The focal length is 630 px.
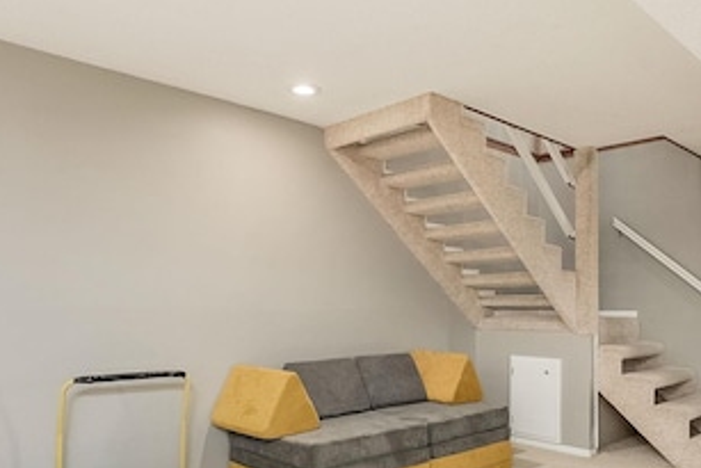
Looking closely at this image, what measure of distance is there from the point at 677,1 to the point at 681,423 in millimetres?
3216

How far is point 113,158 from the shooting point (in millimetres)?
3508

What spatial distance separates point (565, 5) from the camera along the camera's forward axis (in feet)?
8.68

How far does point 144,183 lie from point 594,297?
10.7 ft

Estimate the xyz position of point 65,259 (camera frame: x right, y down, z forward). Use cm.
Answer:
(-142, 15, 329)

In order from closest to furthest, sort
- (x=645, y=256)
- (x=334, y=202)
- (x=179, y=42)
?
(x=179, y=42), (x=334, y=202), (x=645, y=256)

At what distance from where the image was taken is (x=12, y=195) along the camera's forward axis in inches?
124

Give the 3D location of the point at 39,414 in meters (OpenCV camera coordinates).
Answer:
(-1.51, 0.90, 3.13)

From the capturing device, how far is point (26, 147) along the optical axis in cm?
322

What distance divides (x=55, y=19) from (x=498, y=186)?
8.83ft

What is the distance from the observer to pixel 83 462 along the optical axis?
10.6ft

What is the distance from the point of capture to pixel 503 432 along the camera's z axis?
4173 mm

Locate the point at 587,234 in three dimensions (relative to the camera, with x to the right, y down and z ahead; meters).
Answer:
(1.86, 0.02, 4.85)

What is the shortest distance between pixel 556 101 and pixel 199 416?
2854mm

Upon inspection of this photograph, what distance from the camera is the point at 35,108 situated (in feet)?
10.7

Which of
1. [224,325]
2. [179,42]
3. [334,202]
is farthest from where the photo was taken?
[334,202]

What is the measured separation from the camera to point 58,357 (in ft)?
10.6

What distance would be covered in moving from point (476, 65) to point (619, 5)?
0.83 metres

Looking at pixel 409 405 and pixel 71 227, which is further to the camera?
pixel 409 405

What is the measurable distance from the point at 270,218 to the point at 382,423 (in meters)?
1.50

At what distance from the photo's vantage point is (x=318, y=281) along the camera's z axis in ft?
14.6

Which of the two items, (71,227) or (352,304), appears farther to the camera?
(352,304)

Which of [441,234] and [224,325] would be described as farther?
[441,234]
